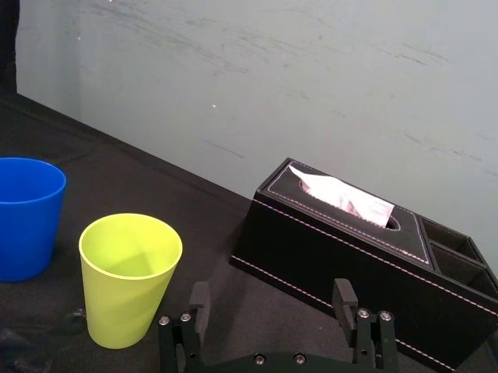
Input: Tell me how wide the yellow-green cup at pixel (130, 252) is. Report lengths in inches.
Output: 2.1 inches
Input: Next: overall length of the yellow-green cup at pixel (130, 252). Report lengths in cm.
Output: 9.3 centimetres
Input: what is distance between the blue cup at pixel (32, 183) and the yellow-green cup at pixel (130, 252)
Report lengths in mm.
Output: 105 millimetres
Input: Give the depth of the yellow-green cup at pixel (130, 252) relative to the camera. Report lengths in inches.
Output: 9.1 inches
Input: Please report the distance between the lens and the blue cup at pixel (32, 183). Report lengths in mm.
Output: 249 millimetres
